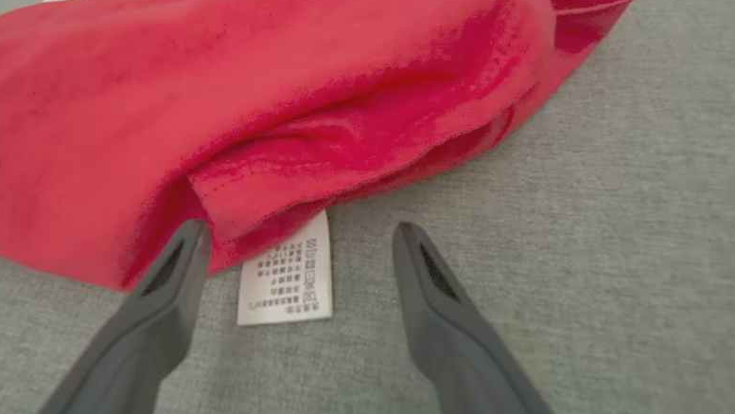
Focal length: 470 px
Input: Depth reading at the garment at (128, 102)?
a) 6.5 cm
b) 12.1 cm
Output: b) 12.1 cm
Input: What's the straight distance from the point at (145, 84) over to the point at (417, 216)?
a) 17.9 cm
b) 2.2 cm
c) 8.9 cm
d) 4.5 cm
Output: c) 8.9 cm
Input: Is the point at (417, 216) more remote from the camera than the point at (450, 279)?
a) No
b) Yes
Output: b) Yes
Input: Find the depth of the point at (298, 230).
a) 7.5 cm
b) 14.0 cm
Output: b) 14.0 cm
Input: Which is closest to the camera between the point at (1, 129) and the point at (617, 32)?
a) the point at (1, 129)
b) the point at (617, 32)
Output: a) the point at (1, 129)
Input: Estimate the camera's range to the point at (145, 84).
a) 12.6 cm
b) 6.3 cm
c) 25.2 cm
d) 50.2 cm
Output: a) 12.6 cm
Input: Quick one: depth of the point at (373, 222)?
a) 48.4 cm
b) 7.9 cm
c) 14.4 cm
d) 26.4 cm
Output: c) 14.4 cm
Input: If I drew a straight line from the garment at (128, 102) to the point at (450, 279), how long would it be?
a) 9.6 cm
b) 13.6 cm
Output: a) 9.6 cm
